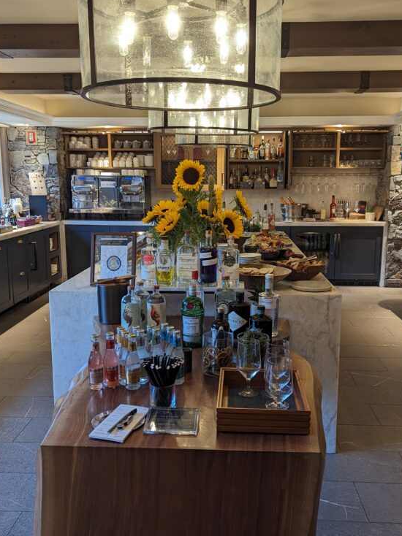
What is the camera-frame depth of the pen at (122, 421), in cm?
160.4
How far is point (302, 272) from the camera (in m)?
3.264
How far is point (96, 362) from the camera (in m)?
1.917
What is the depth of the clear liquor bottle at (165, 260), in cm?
291.2
